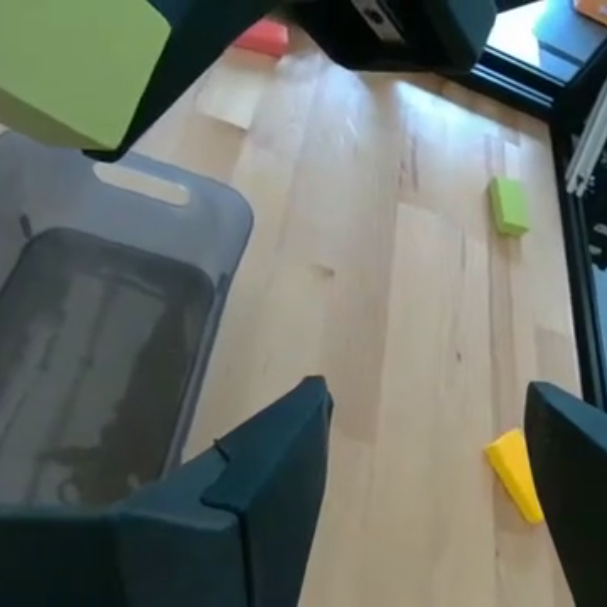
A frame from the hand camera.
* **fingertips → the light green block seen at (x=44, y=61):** 9 cm.
